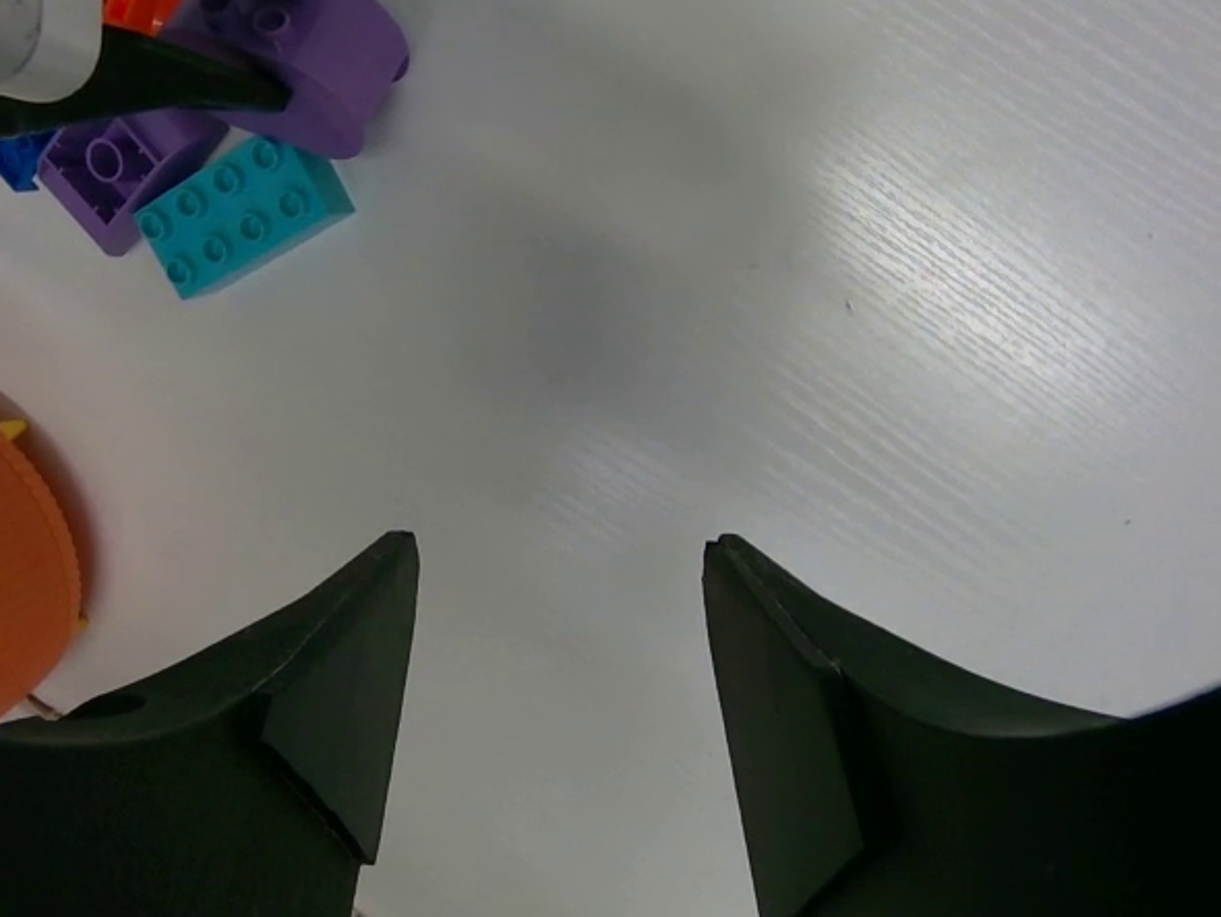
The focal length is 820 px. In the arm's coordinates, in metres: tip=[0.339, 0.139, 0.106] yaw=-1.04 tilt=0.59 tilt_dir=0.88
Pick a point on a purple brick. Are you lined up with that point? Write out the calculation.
Purple brick: at (303, 21)
Going straight down, the gripper lands at: (648, 386)
Error right in the image ≈ -0.089 m
Error up in the image ≈ 0.105 m
Image right, in the arm's axes = (cos(yaw), sin(yaw)) = (cos(-1.04), sin(-1.04)) = (0.506, -0.862)
Image up, in the arm's axes = (-sin(yaw), cos(yaw)) = (0.862, 0.506)
Move = error right × image right + error up × image up = -0.089 × (0.506, -0.862) + 0.105 × (0.862, 0.506) = (0.045, 0.130) m
Goal = tip + move = (0.339, 0.139) + (0.045, 0.130) = (0.384, 0.269) m
Distance to move = √(0.045² + 0.130²) = 0.138 m
Lined up (within 0.02 m)? 0.138 ≥ 0.02, so no
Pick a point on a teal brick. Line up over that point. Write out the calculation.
Teal brick: at (272, 193)
Going straight down, the gripper lands at: (648, 386)
Error right in the image ≈ -0.115 m
Error up in the image ≈ 0.061 m
Image right, in the arm's axes = (cos(yaw), sin(yaw)) = (cos(-1.04), sin(-1.04)) = (0.506, -0.862)
Image up, in the arm's axes = (-sin(yaw), cos(yaw)) = (0.862, 0.506)
Move = error right × image right + error up × image up = -0.115 × (0.506, -0.862) + 0.061 × (0.862, 0.506) = (-0.006, 0.130) m
Goal = tip + move = (0.339, 0.139) + (-0.006, 0.130) = (0.333, 0.269) m
Distance to move = √((-0.006)² + 0.130²) = 0.130 m
Lined up already (within 0.02 m)? 0.130 ≥ 0.02, so no
